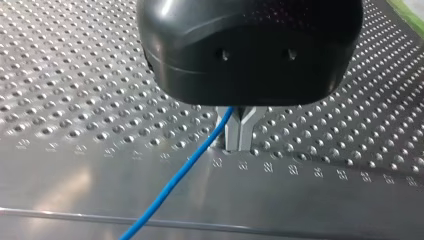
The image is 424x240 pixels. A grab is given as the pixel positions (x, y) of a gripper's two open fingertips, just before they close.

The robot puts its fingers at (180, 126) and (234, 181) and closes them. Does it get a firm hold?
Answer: Yes

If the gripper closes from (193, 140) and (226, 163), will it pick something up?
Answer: Yes

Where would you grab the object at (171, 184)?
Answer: [[193, 148], [220, 170]]

